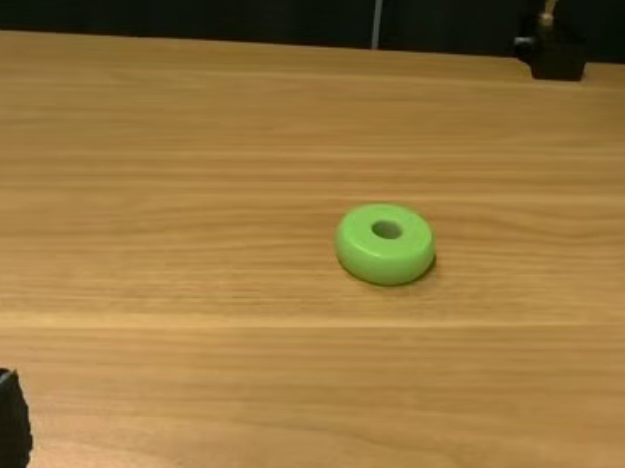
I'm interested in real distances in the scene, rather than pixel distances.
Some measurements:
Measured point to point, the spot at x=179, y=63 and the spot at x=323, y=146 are 173 millimetres apart.
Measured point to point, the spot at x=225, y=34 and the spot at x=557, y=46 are 321 millimetres apart.
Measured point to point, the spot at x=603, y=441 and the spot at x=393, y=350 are 95 millimetres apart.
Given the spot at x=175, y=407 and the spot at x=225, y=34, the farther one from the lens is the spot at x=225, y=34.
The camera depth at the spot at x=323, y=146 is 456 millimetres.
